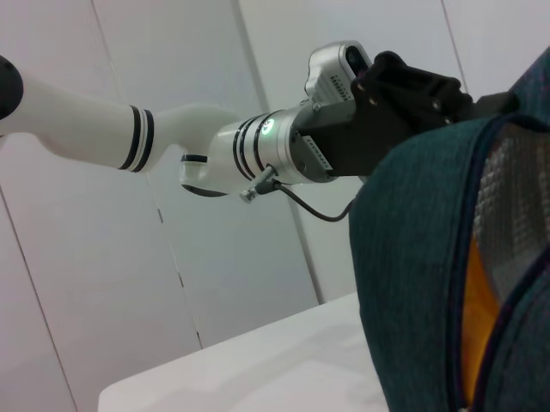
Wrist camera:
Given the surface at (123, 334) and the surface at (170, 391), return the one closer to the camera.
surface at (170, 391)
